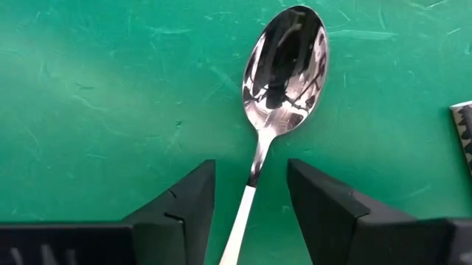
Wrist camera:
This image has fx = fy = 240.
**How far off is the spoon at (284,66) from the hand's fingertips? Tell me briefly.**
48 mm in a straight line.

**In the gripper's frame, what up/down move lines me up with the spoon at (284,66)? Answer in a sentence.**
It's 44 mm up.

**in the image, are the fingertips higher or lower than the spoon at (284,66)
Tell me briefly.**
The fingertips are lower in the image.

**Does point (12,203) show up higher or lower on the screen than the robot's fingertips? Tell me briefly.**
Point (12,203) is lower in the photo.

